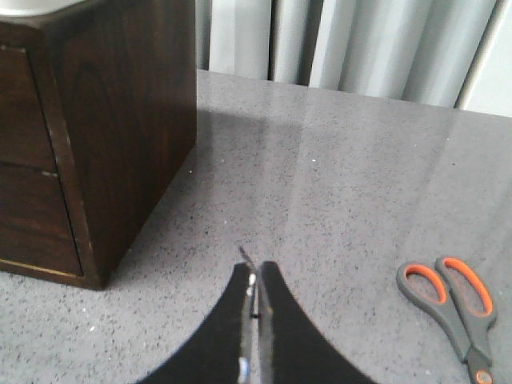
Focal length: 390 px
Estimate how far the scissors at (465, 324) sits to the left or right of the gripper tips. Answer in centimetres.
16.8 right
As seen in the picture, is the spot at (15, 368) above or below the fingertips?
below
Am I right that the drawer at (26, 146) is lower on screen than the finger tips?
no
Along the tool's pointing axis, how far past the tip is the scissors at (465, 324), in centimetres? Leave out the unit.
15.7
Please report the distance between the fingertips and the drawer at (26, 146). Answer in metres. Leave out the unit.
0.201
